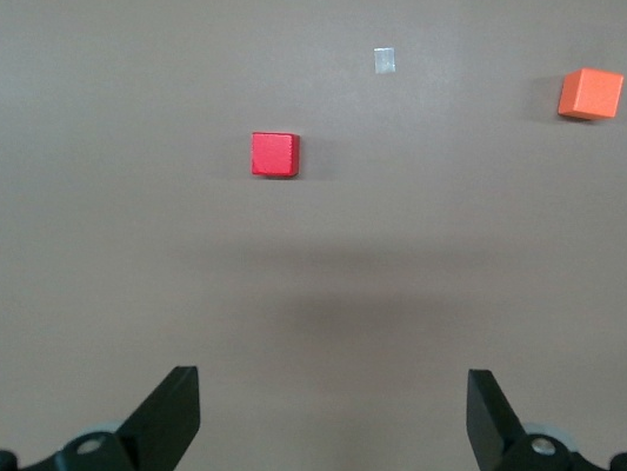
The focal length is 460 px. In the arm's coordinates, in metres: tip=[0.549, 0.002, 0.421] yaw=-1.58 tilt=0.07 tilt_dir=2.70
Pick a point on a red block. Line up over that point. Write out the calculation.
Red block: pixel (274, 154)
Where the gripper would land: (365, 204)
Offset right in the image ~ -0.104 m
Offset up in the image ~ 0.066 m
Image right, in the arm's axes = (cos(yaw), sin(yaw)) = (cos(-1.58), sin(-1.58)) = (-0.009, -1.000)
Image up, in the arm's axes = (-sin(yaw), cos(yaw)) = (1.000, -0.009)
Move = offset right * image right + offset up * image up = -0.104 * (-0.009, -1.000) + 0.066 * (1.000, -0.009) = (0.067, 0.103) m
Target = tip + move = (0.549, 0.002) + (0.067, 0.103) = (0.616, 0.105) m
Length of the move = sqrt(0.067**2 + 0.103**2) = 0.123 m
Lined up before moving (within 0.02 m)? 0.123 >= 0.02, so no
